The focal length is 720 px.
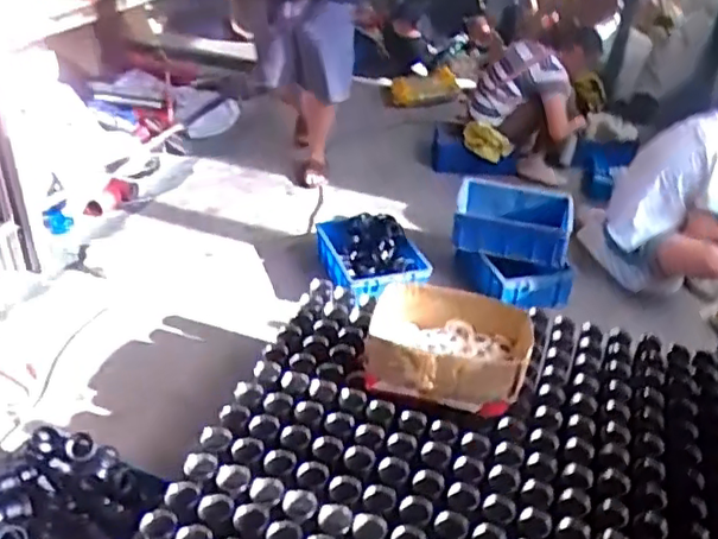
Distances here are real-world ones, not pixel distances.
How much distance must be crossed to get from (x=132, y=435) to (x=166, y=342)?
1.155 feet

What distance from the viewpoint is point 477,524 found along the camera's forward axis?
145.0cm

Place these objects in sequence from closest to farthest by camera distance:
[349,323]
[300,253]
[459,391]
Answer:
[459,391]
[349,323]
[300,253]

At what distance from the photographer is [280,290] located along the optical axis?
2.78 meters

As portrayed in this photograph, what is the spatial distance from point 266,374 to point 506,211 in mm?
1378

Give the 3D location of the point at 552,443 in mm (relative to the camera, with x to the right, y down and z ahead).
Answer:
(447, 402, 1626)

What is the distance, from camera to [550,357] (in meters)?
1.90

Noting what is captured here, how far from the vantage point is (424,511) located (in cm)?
146.6

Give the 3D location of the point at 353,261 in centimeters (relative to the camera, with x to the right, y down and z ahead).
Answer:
(-2.1, -2.9, 272.2)

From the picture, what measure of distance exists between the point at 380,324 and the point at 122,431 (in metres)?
0.86

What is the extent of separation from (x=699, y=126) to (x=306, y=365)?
182.1 cm

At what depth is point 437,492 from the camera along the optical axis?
1.50 metres

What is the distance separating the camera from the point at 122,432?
210.5cm

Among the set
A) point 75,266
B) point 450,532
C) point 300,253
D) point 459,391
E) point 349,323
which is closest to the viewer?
point 450,532

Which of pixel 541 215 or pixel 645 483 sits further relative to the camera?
pixel 541 215

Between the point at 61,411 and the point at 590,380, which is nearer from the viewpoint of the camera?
the point at 590,380

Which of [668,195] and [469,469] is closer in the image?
[469,469]

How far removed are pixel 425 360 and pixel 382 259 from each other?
1.07 metres

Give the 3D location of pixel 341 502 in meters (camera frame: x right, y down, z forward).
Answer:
(-0.036, 0.478, 1.472)

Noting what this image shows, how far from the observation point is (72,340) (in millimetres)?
2482

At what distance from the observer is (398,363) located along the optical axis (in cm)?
169.8

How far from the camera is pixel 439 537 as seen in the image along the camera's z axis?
142.9cm

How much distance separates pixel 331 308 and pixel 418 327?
0.964 ft
